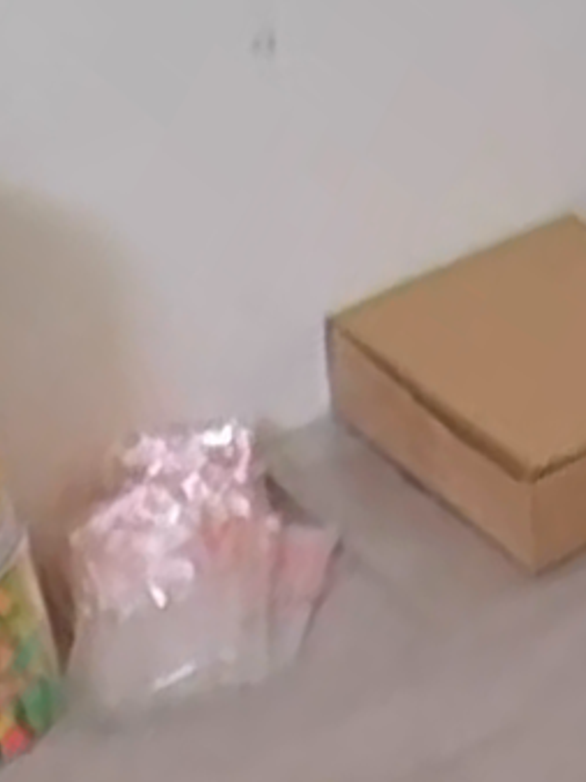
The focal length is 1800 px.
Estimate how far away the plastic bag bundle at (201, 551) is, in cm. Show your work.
Endpoints: (197, 428), (197, 693)
Actual span: about 11.6 cm
Apparent span = 693 - 428 = 265 px
Depth = focal length * actual span / apparent span = 1800 * 11.6 / 265 = 78.8 cm
